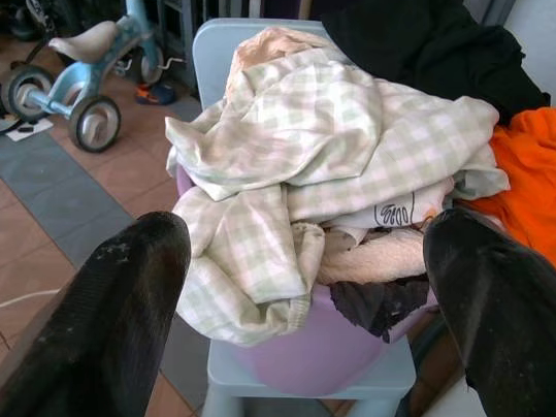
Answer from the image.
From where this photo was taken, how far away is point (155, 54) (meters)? 1.394m.
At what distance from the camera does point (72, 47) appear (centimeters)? 114.7cm.
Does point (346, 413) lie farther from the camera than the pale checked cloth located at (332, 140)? Yep.
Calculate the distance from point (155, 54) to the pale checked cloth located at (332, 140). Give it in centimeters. 123.3cm.
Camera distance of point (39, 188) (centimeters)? 112.0cm.
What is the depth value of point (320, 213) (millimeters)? 315mm.
